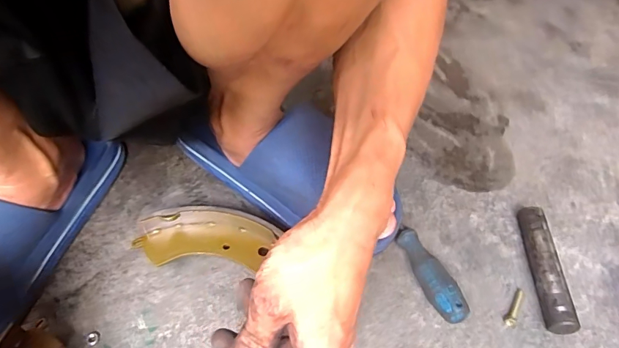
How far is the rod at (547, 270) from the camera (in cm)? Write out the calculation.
Opposite edges: (526, 207), (564, 334)
Real size ≈ 12.7 cm
Size in pixels = √((564 − 526)² + (334 − 207)²) = 133 px
Focal length ≈ 420 px
Depth = focal length × real size ÷ size in pixels = 420 × 12.7 ÷ 133 = 40.1 cm
